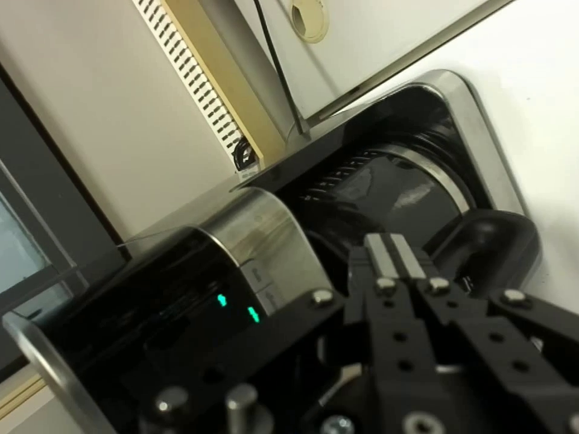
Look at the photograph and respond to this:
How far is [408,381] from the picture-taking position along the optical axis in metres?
0.08

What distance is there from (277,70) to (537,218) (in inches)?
17.62

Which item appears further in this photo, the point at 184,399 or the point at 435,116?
the point at 435,116

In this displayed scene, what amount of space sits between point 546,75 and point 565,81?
0.53 inches

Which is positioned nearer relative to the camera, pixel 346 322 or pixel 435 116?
pixel 346 322

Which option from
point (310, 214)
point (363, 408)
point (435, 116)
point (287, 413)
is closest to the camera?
point (363, 408)

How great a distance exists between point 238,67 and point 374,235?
534mm

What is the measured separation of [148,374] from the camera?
0.19 meters

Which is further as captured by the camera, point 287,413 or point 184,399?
point 287,413

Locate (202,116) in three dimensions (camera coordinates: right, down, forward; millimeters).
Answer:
(-129, -149, 662)

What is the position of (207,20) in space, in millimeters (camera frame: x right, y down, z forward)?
(-117, -280, 636)

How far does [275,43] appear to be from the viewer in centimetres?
67.6

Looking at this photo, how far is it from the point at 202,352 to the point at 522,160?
0.30 m

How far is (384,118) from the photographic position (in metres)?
0.37

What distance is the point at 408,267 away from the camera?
0.14 meters

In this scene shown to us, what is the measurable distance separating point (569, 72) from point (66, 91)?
1.805 ft

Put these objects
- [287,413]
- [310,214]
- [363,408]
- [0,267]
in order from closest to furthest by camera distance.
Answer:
[363,408]
[287,413]
[310,214]
[0,267]

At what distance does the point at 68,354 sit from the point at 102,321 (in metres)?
0.02

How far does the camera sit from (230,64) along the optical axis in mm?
632

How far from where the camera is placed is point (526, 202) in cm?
37.7

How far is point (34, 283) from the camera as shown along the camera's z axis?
0.51m

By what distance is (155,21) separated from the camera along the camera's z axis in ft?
2.06

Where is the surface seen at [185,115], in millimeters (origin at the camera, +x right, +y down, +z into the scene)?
(-151, -148, 650)
